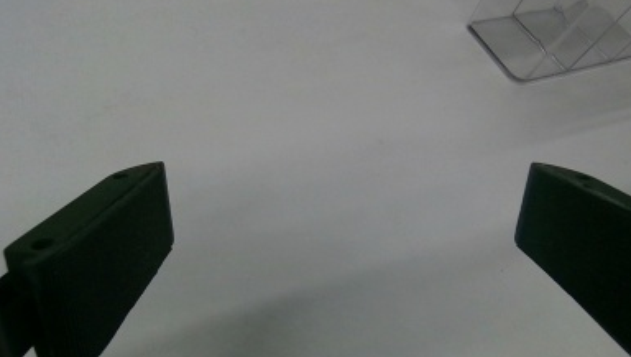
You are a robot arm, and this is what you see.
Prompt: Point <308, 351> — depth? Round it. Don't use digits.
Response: five inches

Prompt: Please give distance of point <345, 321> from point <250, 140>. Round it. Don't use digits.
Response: four inches

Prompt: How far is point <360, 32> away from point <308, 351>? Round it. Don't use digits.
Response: seven inches

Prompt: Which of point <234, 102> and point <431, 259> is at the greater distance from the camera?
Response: point <234, 102>

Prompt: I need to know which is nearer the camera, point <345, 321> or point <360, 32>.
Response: point <345, 321>

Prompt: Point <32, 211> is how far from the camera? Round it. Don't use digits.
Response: six inches

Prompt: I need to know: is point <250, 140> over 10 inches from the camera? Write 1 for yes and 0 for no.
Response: 0

